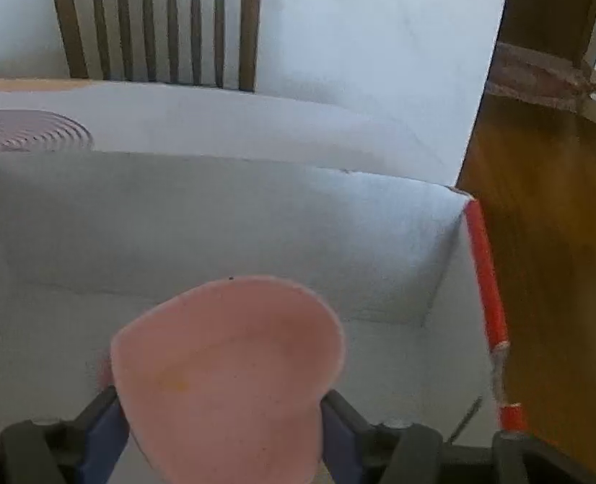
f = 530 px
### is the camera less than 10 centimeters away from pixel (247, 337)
No

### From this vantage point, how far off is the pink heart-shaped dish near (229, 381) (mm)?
133 millimeters

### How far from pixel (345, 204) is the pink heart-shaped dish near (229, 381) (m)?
0.156 meters

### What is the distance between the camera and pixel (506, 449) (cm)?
8.2 centimeters

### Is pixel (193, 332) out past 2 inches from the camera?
Yes

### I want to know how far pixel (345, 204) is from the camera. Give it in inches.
10.8 inches

